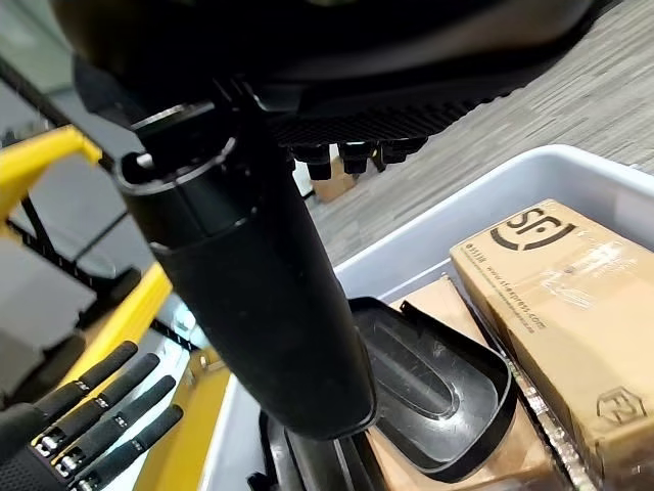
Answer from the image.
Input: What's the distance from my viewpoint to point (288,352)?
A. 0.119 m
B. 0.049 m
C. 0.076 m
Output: C
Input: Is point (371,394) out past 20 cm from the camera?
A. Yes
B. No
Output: B
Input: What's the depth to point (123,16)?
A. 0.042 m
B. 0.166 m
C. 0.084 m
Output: A
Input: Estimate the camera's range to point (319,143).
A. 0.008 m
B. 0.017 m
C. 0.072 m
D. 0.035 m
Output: C
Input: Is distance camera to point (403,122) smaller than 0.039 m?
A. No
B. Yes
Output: A
